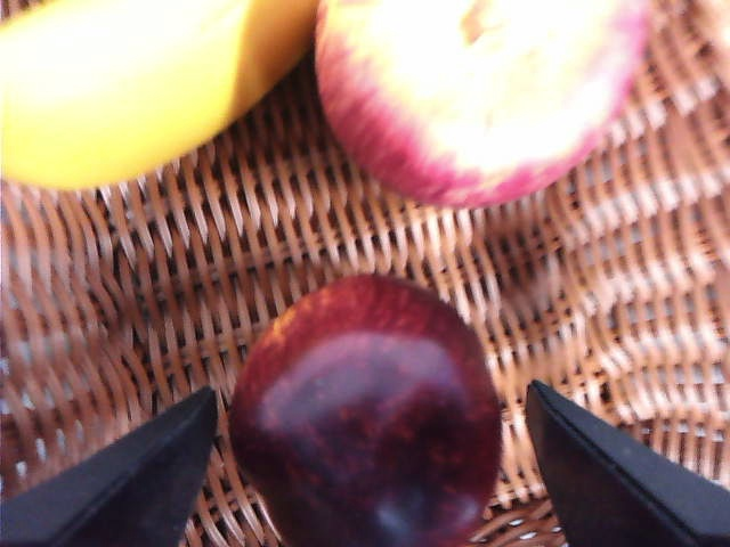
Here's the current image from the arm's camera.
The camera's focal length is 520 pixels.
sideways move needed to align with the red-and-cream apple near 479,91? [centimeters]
1.9 centimeters to the right
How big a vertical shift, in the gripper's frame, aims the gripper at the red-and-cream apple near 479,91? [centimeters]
6.9 centimeters up
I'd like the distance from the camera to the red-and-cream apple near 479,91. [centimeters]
~9.9 centimeters
